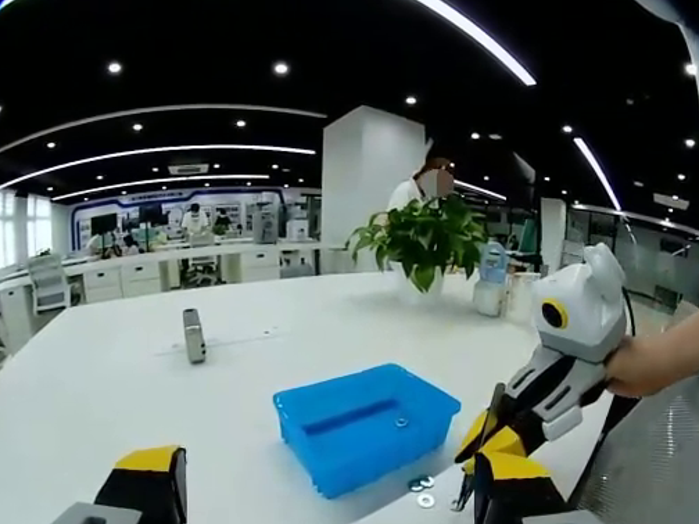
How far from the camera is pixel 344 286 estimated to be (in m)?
1.064

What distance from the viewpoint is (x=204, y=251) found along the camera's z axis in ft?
8.785

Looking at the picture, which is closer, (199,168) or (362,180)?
(362,180)

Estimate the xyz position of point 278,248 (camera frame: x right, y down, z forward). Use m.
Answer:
(-0.718, -0.143, 2.908)

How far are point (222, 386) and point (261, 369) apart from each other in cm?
7.4

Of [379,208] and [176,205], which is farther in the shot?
[176,205]

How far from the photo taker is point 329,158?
373.6 centimetres

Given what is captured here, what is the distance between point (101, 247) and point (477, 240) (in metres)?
5.561

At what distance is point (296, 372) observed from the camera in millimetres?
427

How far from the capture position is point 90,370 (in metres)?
0.341

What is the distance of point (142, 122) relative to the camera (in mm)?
3133

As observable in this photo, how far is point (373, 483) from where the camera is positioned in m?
0.211

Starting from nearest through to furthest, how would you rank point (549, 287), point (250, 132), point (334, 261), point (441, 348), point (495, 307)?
1. point (549, 287)
2. point (441, 348)
3. point (495, 307)
4. point (334, 261)
5. point (250, 132)

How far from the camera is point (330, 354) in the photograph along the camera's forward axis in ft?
1.635

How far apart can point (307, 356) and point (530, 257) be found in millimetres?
1898

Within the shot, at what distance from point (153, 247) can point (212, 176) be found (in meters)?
1.734

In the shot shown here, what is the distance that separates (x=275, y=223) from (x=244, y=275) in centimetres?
86.6

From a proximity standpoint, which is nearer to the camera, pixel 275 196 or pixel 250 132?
pixel 250 132

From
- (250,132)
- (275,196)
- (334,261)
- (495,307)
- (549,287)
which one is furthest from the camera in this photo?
(275,196)

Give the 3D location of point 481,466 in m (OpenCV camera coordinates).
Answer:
(0.053, 0.075, 0.083)

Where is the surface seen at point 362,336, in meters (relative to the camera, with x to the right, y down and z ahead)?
(0.028, 0.153, 0.593)

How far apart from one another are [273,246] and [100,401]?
2.681m

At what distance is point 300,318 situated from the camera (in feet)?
2.265
